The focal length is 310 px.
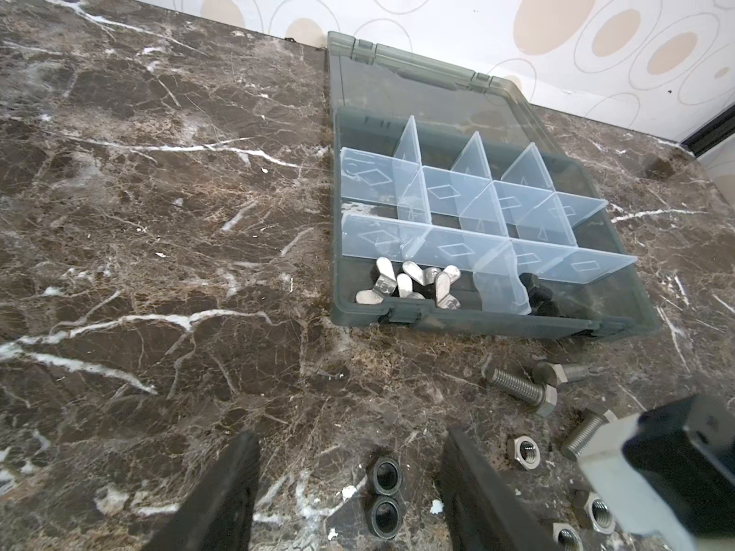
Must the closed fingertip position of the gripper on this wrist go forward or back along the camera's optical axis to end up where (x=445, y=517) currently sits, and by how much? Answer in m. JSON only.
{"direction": "back", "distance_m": 0.027}

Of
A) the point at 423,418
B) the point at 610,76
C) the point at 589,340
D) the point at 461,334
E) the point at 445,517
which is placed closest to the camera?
the point at 445,517

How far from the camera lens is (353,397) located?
232 mm

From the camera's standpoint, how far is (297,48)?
401 mm

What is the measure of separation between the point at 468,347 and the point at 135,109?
37.7cm

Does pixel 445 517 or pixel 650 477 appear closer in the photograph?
pixel 445 517

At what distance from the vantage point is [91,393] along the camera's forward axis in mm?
183

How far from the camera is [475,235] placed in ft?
0.853

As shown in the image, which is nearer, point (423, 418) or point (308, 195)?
point (423, 418)

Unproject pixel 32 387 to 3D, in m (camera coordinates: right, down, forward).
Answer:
(-0.203, 0.064, 0.175)

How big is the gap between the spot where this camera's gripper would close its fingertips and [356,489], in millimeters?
139

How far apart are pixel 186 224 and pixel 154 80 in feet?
0.576

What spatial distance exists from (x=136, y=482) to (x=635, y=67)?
2.617 ft

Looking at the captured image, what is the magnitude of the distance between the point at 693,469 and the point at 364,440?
0.542 feet

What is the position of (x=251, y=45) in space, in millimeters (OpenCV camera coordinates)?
(-146, -269, 377)

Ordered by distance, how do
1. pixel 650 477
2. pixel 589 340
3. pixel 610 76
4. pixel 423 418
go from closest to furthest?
pixel 650 477 → pixel 423 418 → pixel 589 340 → pixel 610 76

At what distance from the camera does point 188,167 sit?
0.898 ft

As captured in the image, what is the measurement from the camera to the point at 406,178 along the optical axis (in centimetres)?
28.8

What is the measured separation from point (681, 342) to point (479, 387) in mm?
274

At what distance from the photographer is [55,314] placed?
195 millimetres

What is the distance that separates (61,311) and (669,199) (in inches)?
29.55

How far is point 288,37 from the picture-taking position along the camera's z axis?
0.432m

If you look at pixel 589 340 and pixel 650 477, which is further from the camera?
pixel 589 340

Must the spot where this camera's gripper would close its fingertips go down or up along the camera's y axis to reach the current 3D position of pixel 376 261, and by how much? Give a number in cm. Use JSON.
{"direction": "up", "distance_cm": 6.1}

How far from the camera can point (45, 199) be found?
223 millimetres

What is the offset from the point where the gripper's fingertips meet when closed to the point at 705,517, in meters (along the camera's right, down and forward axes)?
(0.115, 0.023, 0.012)

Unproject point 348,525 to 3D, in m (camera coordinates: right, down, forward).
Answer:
(-0.012, 0.149, 0.197)
